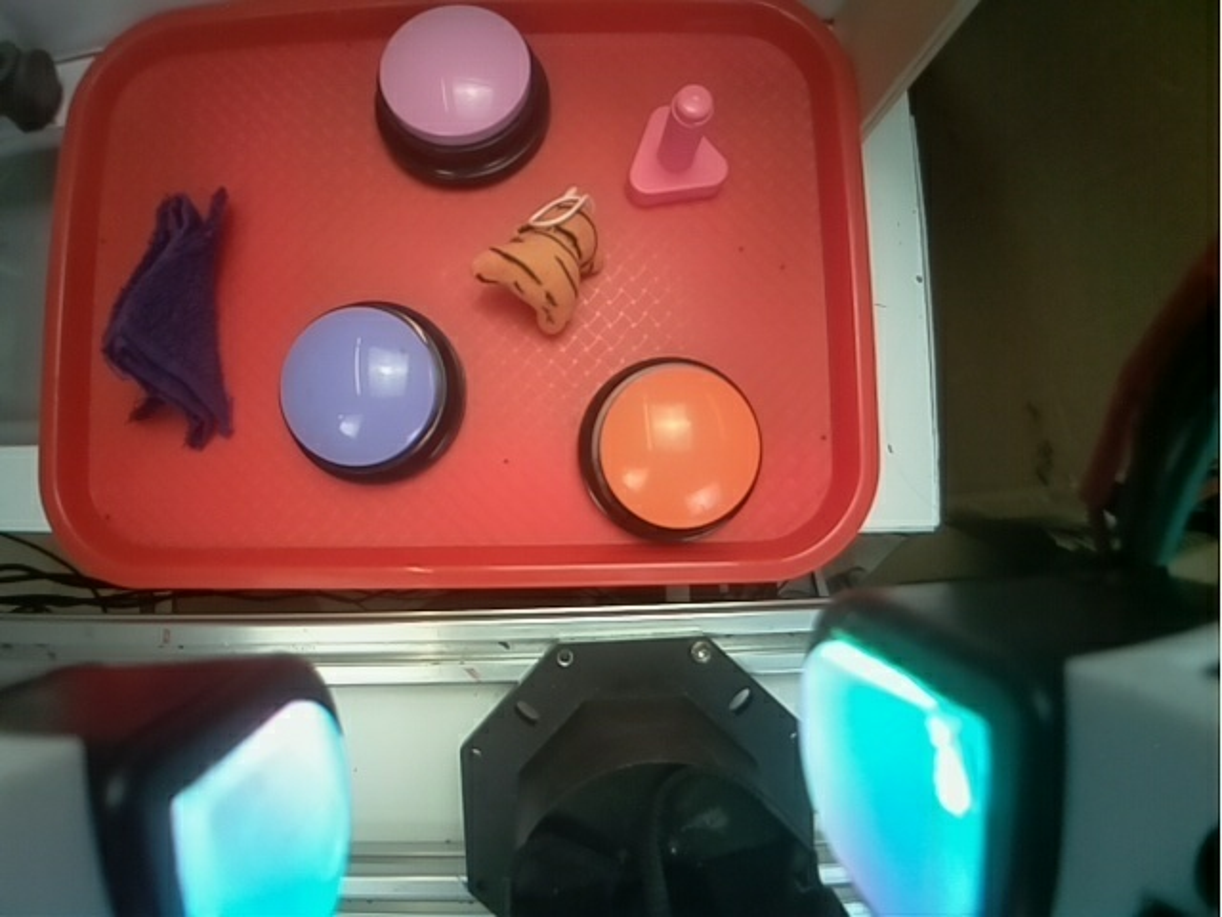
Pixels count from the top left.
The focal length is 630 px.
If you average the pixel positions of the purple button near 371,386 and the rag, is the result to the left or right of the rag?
Right.
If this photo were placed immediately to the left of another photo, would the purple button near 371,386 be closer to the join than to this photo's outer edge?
No.
